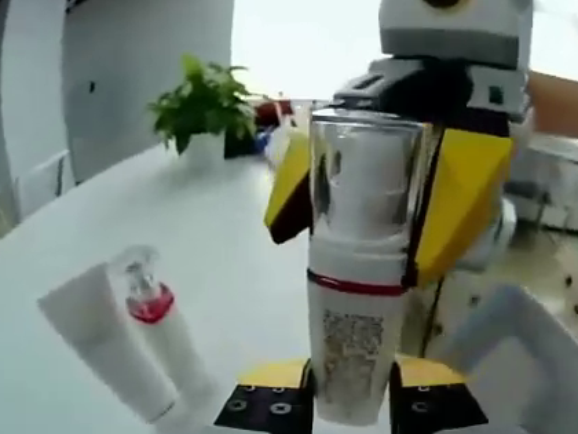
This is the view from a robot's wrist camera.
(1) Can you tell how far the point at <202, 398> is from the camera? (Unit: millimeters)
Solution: about 265 millimeters
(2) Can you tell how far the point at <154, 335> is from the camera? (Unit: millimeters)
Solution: about 214 millimeters
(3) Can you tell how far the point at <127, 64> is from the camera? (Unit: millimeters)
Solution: about 2208 millimeters
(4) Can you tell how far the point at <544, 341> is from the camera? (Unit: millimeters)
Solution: about 143 millimeters
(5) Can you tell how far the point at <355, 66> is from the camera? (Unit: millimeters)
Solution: about 1931 millimeters
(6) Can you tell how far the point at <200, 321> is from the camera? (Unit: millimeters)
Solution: about 370 millimeters
